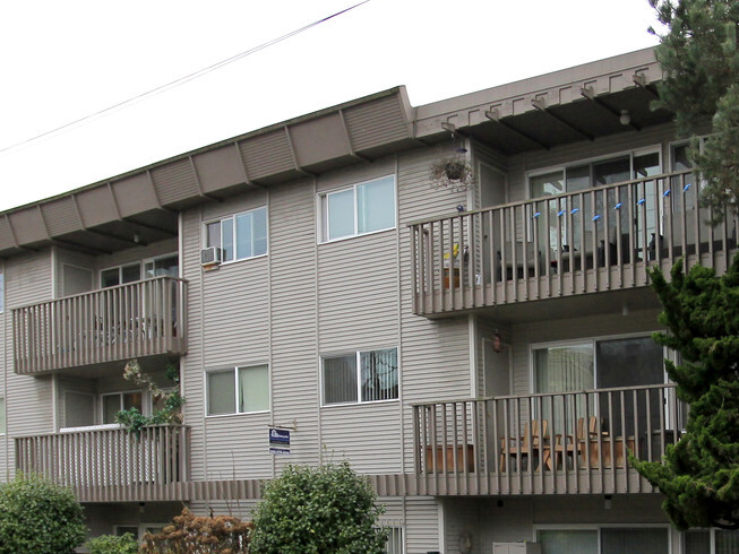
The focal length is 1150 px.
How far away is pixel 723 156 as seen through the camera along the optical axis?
38.7ft

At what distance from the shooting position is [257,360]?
67.5ft

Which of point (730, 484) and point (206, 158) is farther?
point (206, 158)

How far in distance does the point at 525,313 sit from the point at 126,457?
910cm

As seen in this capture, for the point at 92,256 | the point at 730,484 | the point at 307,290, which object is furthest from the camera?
the point at 92,256

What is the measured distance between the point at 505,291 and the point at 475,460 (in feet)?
8.06

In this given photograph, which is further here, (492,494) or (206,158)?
(206,158)

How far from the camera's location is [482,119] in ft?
56.1

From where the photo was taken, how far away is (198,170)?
70.5 ft

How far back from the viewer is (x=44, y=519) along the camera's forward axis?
20381 mm

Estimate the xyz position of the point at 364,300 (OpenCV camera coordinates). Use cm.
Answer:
(-7, 39, 1902)

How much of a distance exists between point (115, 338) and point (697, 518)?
13746mm

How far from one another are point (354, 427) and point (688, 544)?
5.87 m

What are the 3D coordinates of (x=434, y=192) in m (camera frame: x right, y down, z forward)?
(1.02, -1.33, 18.11)

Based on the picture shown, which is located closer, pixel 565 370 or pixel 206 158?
pixel 565 370

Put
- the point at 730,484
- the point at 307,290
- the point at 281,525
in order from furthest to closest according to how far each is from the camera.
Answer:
the point at 307,290 > the point at 281,525 > the point at 730,484

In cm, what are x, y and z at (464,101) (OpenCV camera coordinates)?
(146, -269, 1752)

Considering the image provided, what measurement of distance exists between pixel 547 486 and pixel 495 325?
10.5 feet

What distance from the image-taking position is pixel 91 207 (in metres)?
23.8

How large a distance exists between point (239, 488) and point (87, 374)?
6517 millimetres

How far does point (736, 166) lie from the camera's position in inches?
463

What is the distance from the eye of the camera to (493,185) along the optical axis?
59.4 feet

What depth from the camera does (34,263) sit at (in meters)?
26.2
